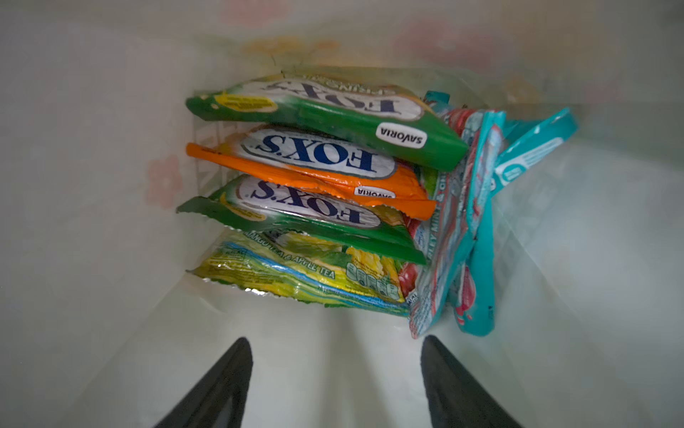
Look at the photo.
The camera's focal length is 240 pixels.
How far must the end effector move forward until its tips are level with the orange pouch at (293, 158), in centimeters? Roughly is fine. Something like 10 cm.
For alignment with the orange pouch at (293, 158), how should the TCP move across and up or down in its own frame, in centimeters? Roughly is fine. Go 3 cm to the left and 5 cm up.
